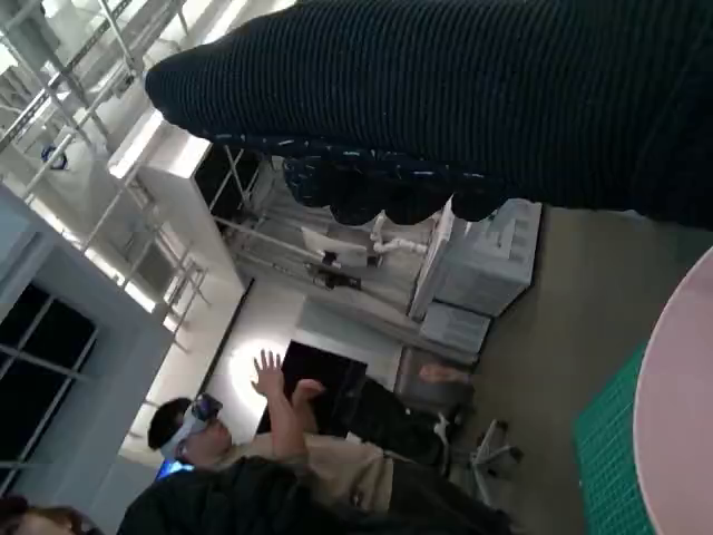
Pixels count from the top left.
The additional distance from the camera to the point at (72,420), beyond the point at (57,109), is 0.66 meters.
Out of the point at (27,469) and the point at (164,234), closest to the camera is the point at (27,469).
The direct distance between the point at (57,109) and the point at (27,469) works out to 2.39 meters.
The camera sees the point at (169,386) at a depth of 4.06 meters.
